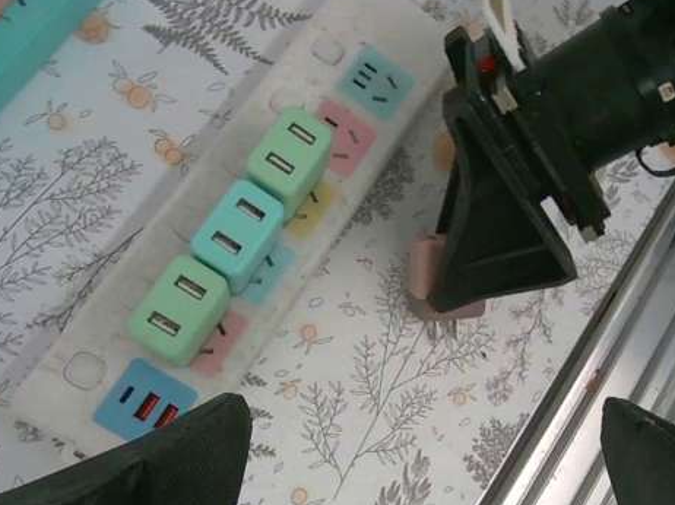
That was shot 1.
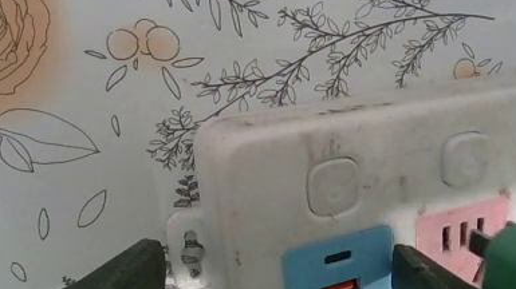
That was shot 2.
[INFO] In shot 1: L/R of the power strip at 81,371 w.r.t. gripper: left
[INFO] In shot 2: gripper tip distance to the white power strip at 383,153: 41 mm
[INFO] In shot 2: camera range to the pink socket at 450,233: 156 mm
